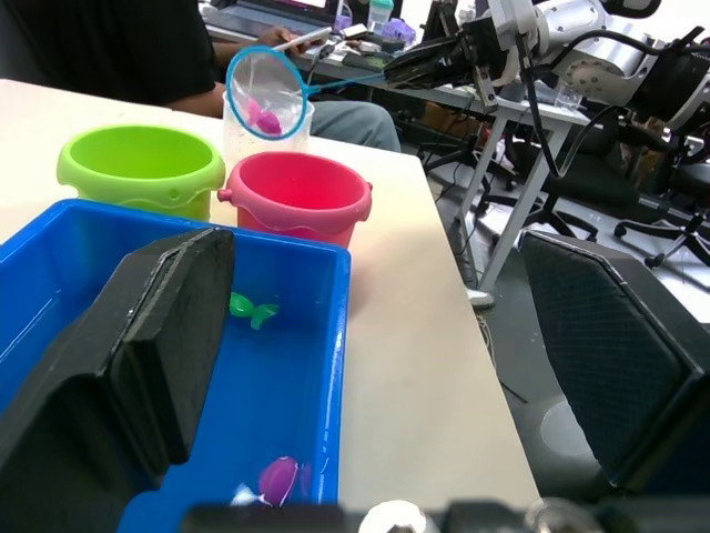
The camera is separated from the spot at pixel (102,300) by 6.2 centimetres.
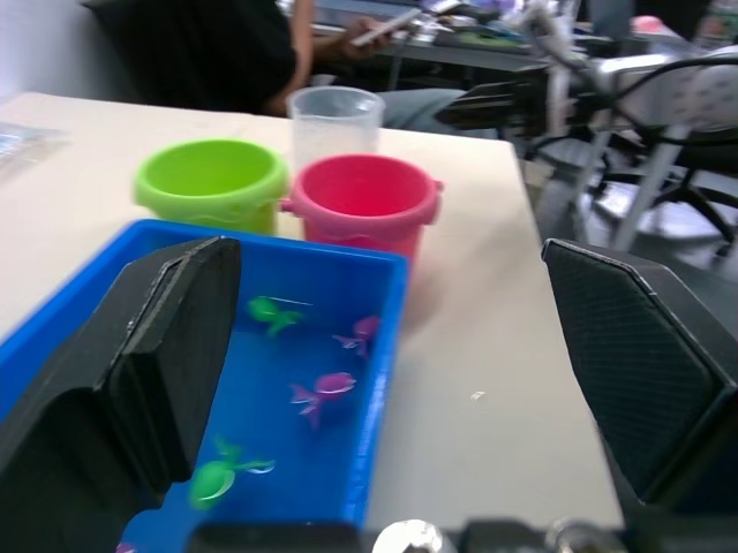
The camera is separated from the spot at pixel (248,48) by 85.6 centimetres.
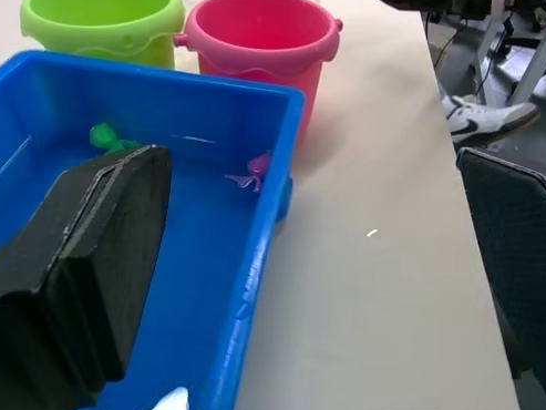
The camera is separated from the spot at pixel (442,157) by 35.4 centimetres.
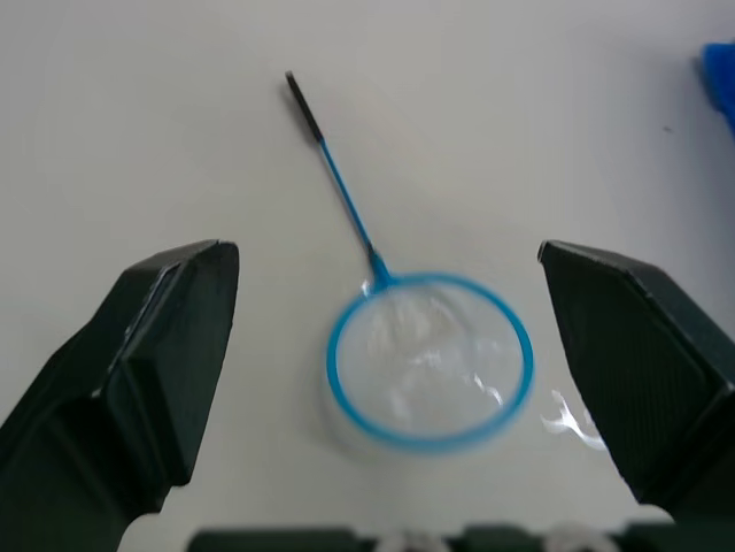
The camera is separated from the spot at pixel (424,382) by 14.7 centimetres.
